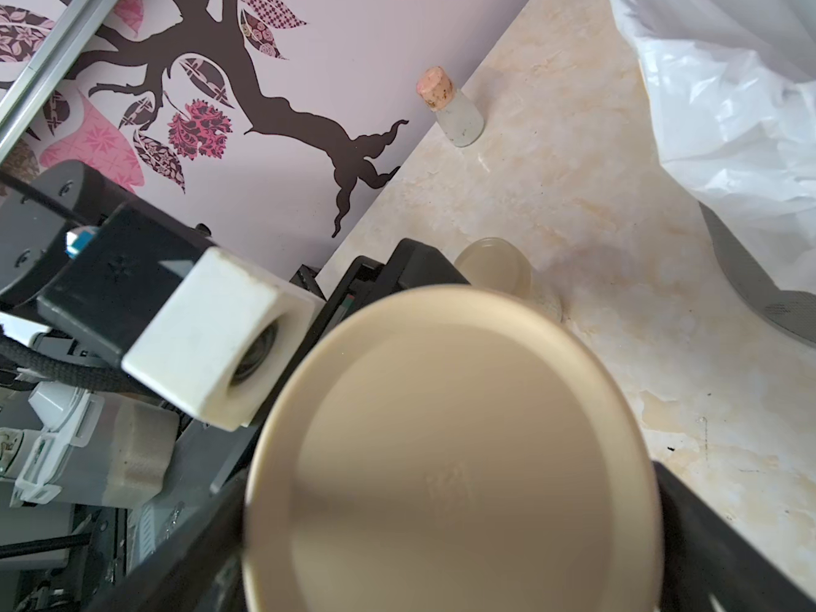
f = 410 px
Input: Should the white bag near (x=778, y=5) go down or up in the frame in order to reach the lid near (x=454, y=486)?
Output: down
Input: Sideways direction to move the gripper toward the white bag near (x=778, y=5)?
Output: right
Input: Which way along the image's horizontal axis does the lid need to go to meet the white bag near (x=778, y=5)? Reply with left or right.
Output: right
